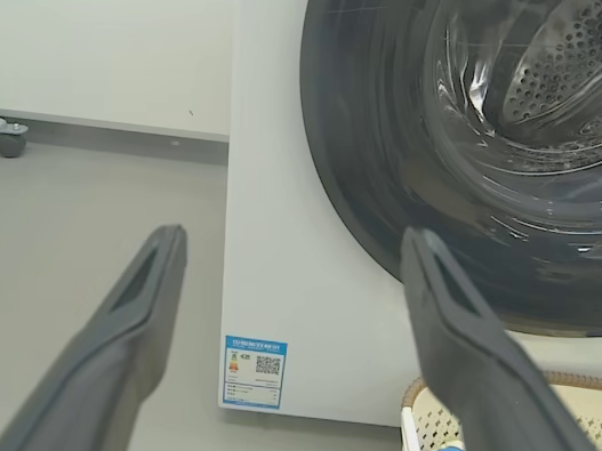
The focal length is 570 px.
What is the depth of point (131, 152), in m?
1.15
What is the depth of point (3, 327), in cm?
71.5
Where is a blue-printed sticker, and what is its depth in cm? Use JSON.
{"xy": [254, 365], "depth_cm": 57.8}
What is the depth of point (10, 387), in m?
0.64
